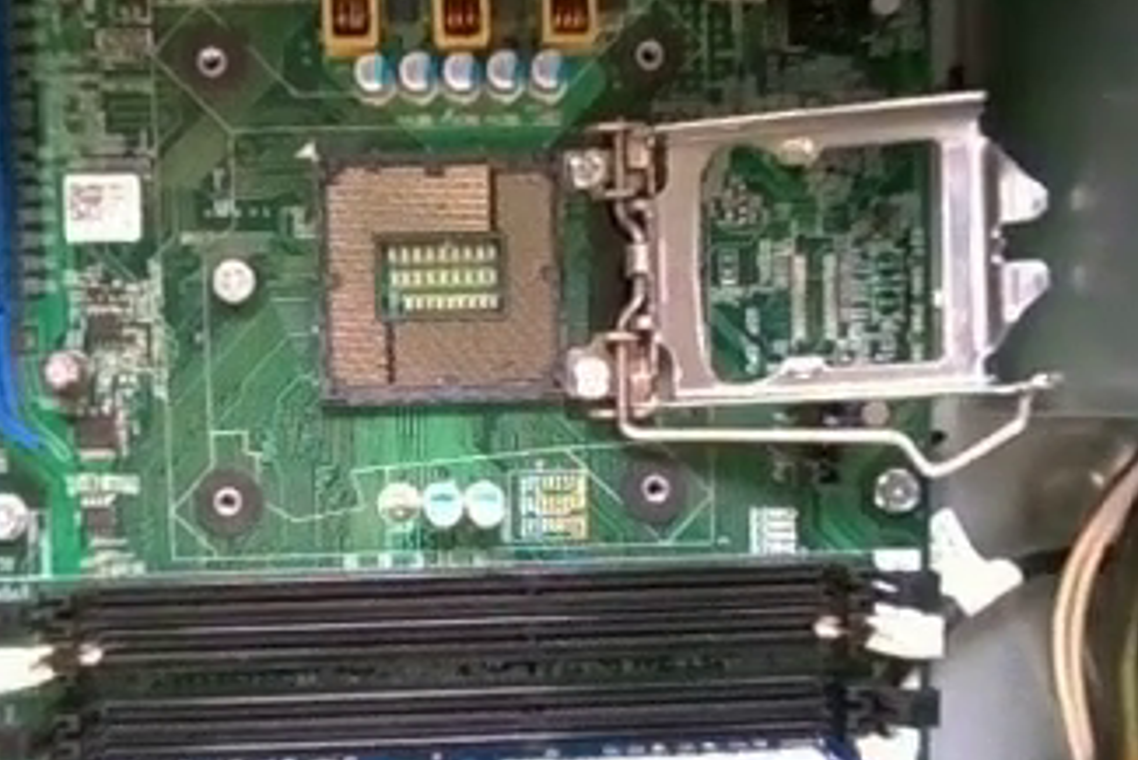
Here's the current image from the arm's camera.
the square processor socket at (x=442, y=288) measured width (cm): 4.0
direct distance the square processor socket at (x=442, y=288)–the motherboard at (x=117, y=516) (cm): 6.9
